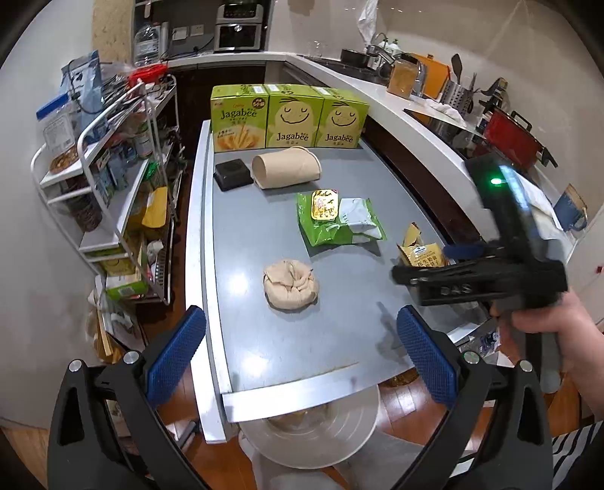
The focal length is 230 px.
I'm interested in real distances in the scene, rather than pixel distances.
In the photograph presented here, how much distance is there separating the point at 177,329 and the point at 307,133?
426mm

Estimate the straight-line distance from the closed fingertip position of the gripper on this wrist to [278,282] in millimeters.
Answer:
92

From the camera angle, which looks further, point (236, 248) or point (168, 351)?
point (236, 248)

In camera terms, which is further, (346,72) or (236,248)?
(346,72)

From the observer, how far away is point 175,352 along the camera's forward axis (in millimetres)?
76

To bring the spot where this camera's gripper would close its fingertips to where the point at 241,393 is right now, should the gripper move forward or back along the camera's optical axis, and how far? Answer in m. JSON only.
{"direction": "forward", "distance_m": 0.040}

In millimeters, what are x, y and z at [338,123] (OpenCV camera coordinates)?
(76, -245, 410)

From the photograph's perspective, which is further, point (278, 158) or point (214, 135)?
point (214, 135)

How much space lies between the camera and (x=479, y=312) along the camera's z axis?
0.815ft

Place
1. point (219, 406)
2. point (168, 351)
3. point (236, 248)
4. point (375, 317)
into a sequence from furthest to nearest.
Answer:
1. point (236, 248)
2. point (375, 317)
3. point (219, 406)
4. point (168, 351)

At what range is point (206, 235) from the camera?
0.274 meters

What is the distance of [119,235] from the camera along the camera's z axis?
0.469 m

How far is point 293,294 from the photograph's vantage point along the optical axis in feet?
0.718

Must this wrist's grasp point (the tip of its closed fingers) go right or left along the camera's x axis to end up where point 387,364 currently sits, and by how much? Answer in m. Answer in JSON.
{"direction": "right", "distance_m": 0.088}

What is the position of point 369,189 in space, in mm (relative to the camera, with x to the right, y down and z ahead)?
(122, -101, 383)

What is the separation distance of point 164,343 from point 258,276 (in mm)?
177

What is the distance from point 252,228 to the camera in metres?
0.292

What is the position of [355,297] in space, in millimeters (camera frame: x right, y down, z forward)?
(62, 57, 250)

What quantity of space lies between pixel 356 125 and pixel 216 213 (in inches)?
13.02

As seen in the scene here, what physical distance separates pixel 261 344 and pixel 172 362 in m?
0.143

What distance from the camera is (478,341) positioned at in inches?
28.85

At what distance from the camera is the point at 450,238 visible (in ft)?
1.033

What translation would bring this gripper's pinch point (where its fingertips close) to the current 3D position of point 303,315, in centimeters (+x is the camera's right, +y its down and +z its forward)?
(0.4, 3.6, 10.0)

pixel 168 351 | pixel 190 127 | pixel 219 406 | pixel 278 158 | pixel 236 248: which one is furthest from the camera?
pixel 190 127

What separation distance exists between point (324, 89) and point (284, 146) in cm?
15.8

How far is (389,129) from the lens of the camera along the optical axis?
1.252ft

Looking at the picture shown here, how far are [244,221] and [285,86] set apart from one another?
29.3 cm
